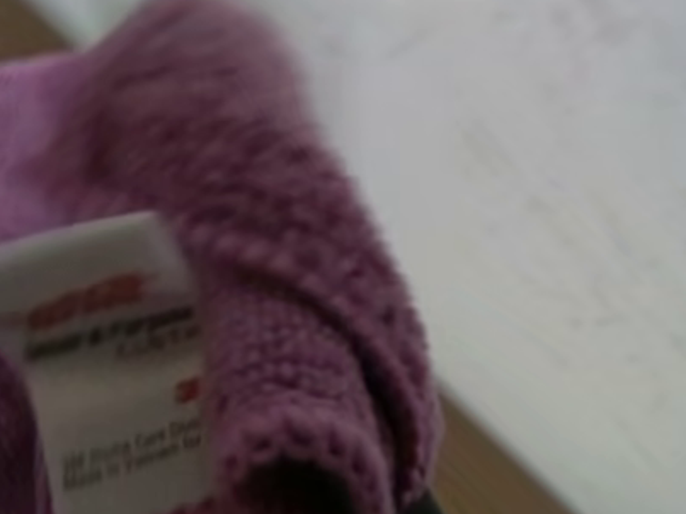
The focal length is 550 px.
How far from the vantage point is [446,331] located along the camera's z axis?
304 millimetres

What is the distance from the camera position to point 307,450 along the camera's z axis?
0.076 metres

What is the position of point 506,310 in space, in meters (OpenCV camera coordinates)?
(0.083, 0.027, 0.280)

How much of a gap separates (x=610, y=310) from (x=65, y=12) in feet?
0.861

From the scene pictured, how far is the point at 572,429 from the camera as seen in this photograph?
0.331 m

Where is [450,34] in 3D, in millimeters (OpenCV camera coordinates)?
(38, -78, 195)

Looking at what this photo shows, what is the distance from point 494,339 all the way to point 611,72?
0.509 feet

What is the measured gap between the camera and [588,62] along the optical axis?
0.184 m

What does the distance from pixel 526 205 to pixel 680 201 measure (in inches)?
2.22

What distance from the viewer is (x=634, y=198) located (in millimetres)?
213

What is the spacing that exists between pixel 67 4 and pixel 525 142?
7.17 inches

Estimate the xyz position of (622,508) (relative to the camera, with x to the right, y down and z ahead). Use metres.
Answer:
(0.192, 0.173, 0.373)

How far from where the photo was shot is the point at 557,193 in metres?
0.223

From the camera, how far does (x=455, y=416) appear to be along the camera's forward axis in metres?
0.304

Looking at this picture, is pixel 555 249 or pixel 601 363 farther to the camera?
pixel 601 363

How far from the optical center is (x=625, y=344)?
26.8 centimetres

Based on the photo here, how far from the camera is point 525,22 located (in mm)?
183

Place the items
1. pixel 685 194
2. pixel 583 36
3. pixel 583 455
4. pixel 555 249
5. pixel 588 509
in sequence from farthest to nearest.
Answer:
1. pixel 588 509
2. pixel 583 455
3. pixel 555 249
4. pixel 685 194
5. pixel 583 36

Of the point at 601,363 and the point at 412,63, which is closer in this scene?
the point at 412,63

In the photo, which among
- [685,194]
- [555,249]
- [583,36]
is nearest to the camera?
[583,36]

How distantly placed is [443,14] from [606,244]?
0.385 feet

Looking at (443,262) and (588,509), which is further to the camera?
(588,509)

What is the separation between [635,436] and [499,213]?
176mm
